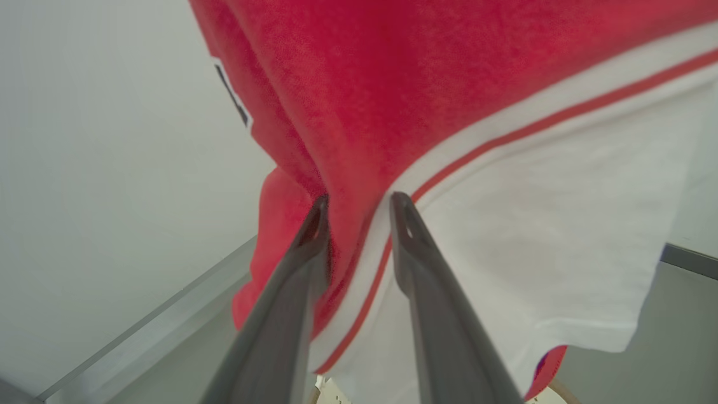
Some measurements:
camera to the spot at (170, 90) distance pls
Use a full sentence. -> The estimated depth of the spot at (170, 90) from the camera is 600 millimetres.
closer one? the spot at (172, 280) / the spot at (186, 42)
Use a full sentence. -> Weighing the spot at (172, 280) against the spot at (186, 42) for camera distance, the nearer is the spot at (186, 42).
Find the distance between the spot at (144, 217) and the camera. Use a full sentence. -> From the viewpoint of this photo, the spot at (144, 217) is 643 millimetres away.
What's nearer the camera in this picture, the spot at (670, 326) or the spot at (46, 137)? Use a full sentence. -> The nearer to the camera, of the spot at (670, 326) and the spot at (46, 137), is the spot at (46, 137).
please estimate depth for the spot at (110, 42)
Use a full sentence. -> In this image, the depth of the spot at (110, 42) is roughly 499 millimetres.
